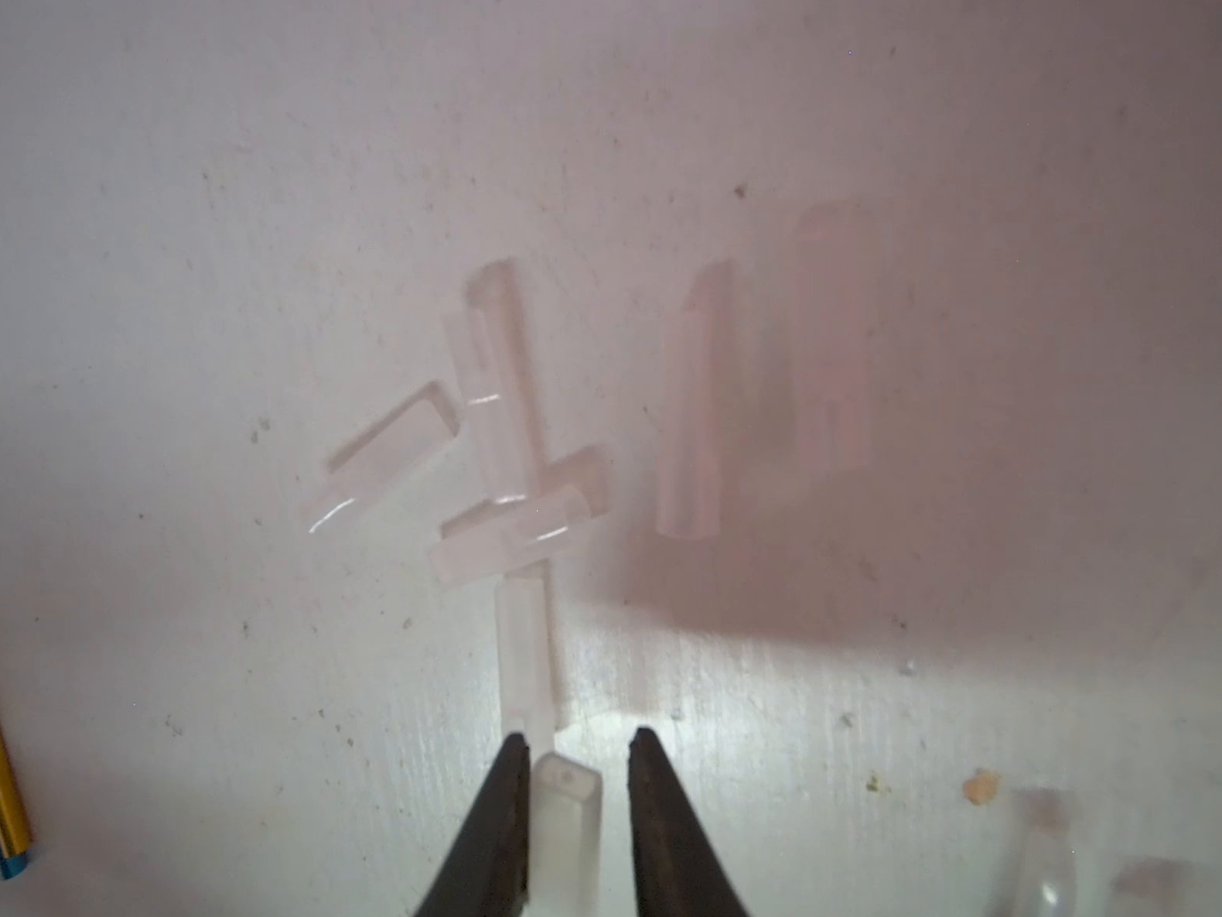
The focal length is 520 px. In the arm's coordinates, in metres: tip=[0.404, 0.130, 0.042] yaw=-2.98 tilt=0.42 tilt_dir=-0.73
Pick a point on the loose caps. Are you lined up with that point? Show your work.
Loose caps: pixel (503, 402)
Spot straight below the gripper: (623, 671)
Gap right in the picture ~ -0.030 m
Gap up in the picture ~ 0.060 m
Picture right, in the arm's axes = (cos(yaw), sin(yaw)) = (cos(-2.98), sin(-2.98)) = (-0.987, -0.161)
Picture up, in the arm's axes = (-sin(yaw), cos(yaw)) = (0.161, -0.987)
Move = gap right * picture right + gap up * picture up = -0.030 * (-0.987, -0.161) + 0.060 * (0.161, -0.987) = (0.039, -0.054) m
Target = tip + move = (0.404, 0.130) + (0.039, -0.054) = (0.443, 0.076) m
Length of the move = sqrt(0.039**2 + (-0.054)**2) = 0.067 m
Lined up (within 0.02 m)? 0.067 >= 0.02, so no
